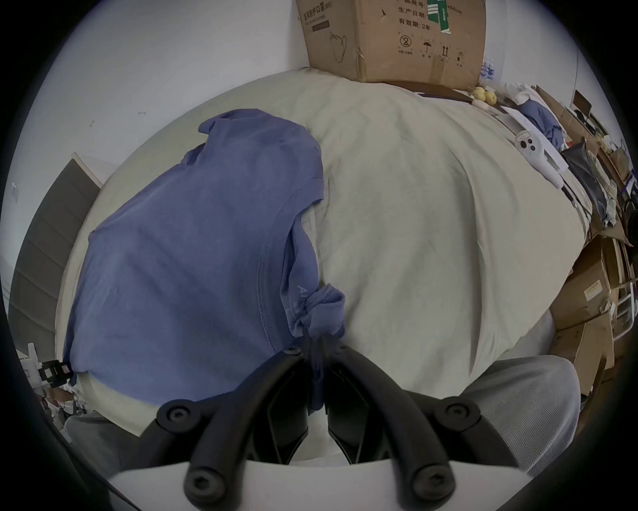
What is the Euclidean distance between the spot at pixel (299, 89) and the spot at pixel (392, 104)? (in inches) approximately 9.7 in
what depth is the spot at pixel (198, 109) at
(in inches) approximately 18.8 in
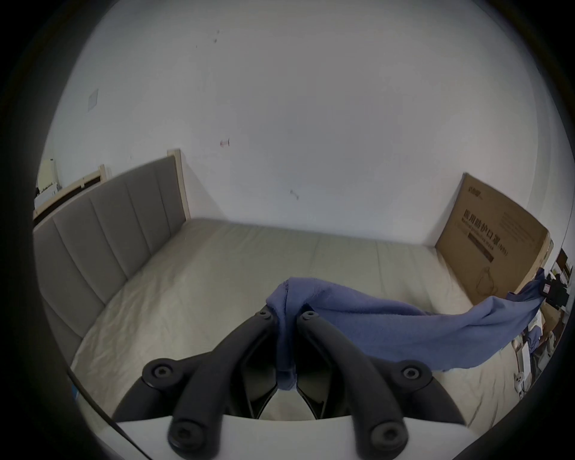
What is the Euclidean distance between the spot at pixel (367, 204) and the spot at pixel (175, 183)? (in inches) approximately 37.2 in
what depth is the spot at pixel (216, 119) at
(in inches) approximately 23.7 in
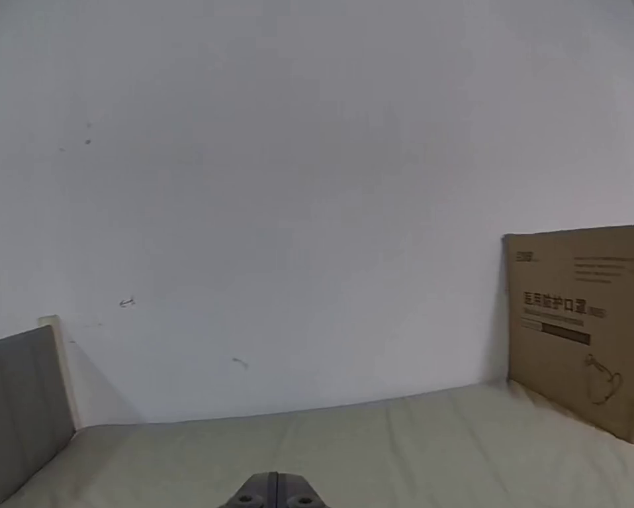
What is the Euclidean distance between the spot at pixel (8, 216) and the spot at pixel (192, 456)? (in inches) approximately 39.7 in
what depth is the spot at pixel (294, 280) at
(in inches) approximately 44.0 in
